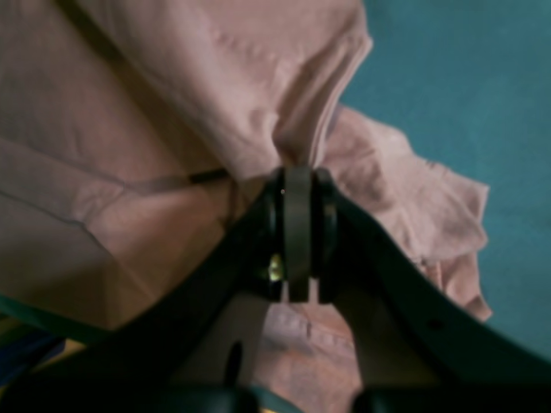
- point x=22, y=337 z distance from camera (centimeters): 40.6
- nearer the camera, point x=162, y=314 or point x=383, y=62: point x=162, y=314
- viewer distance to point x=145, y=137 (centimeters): 19.9
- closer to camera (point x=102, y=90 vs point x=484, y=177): point x=484, y=177
